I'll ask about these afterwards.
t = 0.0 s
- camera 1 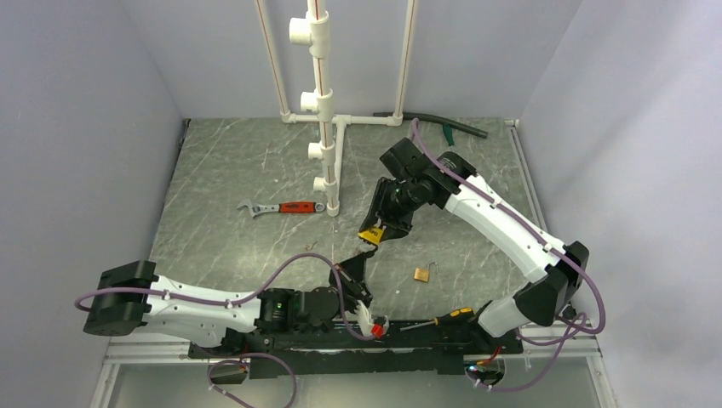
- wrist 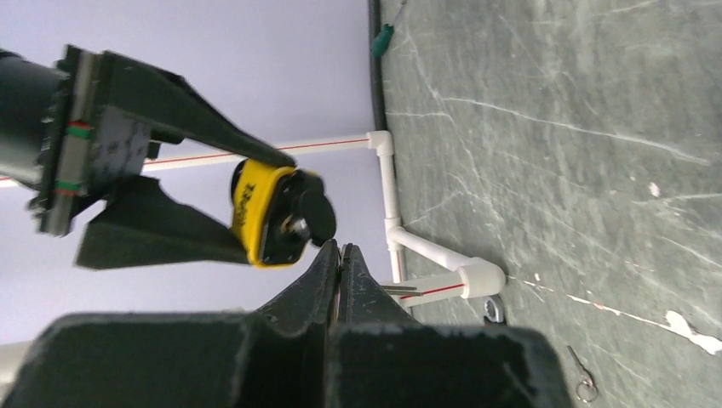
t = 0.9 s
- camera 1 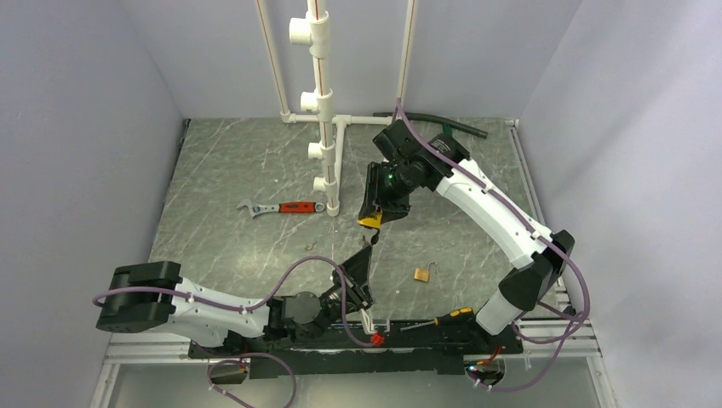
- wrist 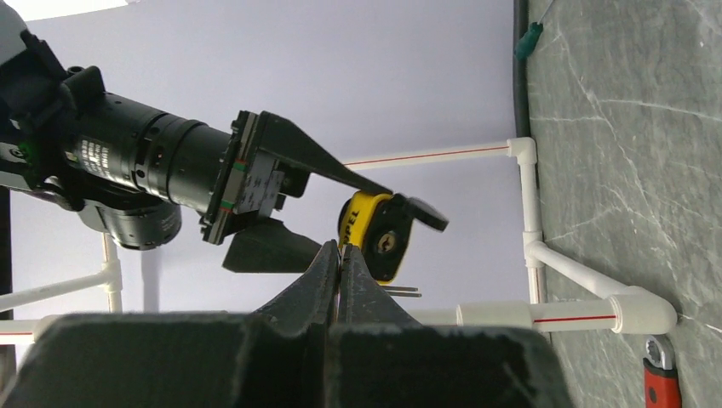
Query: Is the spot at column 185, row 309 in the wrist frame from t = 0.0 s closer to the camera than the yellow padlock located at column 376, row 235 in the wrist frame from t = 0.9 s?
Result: no
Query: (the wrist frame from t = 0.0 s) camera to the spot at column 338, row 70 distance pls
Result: 0.766 m
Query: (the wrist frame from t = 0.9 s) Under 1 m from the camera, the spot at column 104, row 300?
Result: yes
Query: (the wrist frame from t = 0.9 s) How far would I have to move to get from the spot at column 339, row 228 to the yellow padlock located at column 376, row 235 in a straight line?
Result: 0.035 m
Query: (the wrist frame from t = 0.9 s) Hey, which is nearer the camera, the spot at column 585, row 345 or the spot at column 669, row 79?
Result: the spot at column 669, row 79
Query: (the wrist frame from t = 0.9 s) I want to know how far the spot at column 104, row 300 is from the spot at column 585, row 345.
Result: 0.917 m
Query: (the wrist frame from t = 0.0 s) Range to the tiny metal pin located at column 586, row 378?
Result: 0.291 m
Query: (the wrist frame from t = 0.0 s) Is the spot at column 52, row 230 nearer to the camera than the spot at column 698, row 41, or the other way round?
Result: the spot at column 52, row 230
